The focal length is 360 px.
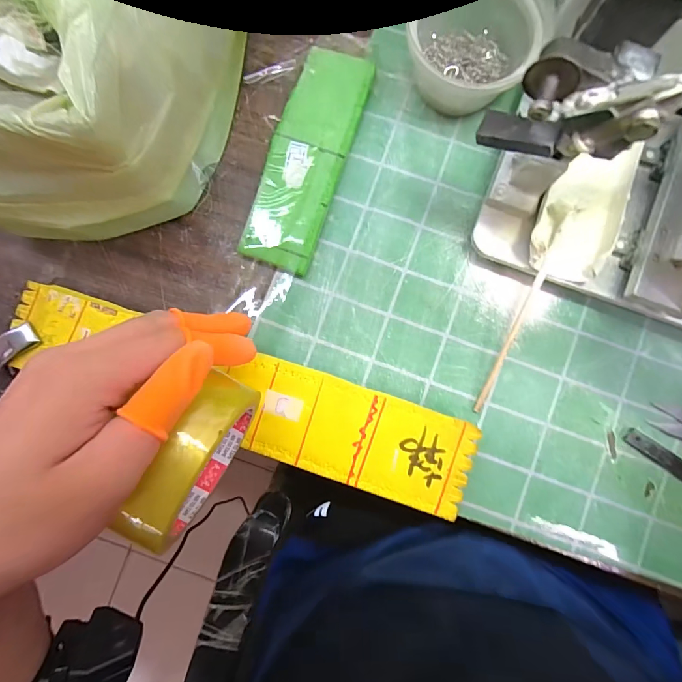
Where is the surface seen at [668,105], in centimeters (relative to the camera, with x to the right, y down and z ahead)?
(13.5, -9.7, 15.1)

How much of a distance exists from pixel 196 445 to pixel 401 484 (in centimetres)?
15.0

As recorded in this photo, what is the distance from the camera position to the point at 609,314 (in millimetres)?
286

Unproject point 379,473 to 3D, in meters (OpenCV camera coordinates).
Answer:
(0.027, 0.093, 0.258)

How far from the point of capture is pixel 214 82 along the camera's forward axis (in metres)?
0.281

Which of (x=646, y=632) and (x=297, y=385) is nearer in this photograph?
(x=297, y=385)

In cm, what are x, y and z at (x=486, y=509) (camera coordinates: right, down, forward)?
(11.0, 12.8, 27.8)

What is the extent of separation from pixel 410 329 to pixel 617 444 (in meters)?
0.181

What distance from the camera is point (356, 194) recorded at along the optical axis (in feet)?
0.973

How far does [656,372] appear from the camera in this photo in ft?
0.928

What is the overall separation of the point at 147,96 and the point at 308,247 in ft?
0.439

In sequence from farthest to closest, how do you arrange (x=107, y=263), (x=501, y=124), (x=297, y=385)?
(x=107, y=263)
(x=297, y=385)
(x=501, y=124)

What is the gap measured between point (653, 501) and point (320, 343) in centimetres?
28.1

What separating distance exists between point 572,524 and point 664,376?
135mm

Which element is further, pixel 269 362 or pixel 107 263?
pixel 107 263

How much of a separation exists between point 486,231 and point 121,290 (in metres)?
0.290

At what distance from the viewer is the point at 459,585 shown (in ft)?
0.975

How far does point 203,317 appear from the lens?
21.6 centimetres

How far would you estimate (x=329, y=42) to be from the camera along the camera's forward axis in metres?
0.300

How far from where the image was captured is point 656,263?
24.7 cm

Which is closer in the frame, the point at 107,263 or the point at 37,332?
the point at 37,332

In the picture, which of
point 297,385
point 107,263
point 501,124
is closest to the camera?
point 501,124

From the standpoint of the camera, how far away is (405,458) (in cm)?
25.8
